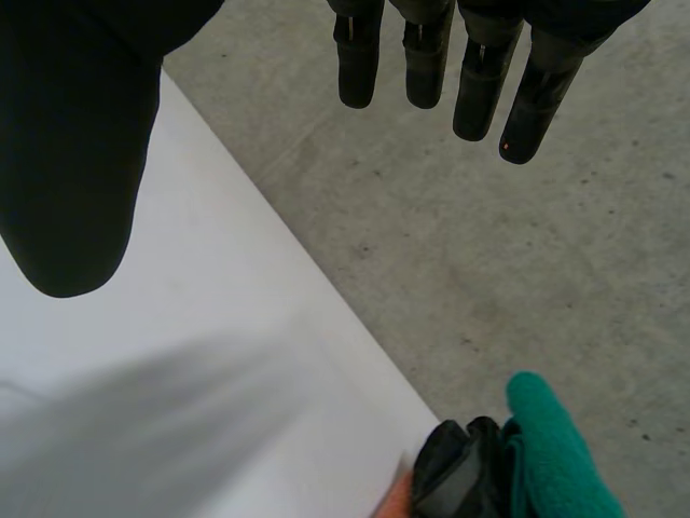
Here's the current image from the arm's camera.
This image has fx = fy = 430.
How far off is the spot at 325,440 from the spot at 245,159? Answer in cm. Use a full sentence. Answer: The direct distance between the spot at 245,159 and the spot at 325,440 works out to 51.0 cm.
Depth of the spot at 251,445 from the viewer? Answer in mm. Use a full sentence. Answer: Relative to the camera, the spot at 251,445 sits at a depth of 283 mm.
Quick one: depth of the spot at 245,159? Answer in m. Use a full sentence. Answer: The spot at 245,159 has a depth from the camera of 0.724 m.
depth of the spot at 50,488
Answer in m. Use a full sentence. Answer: Along the camera's viewing axis, the spot at 50,488 is 0.176 m out.
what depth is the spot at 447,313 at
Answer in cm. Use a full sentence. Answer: The z-distance from the camera to the spot at 447,313 is 62.4 cm.
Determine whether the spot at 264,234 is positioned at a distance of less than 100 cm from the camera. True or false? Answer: True
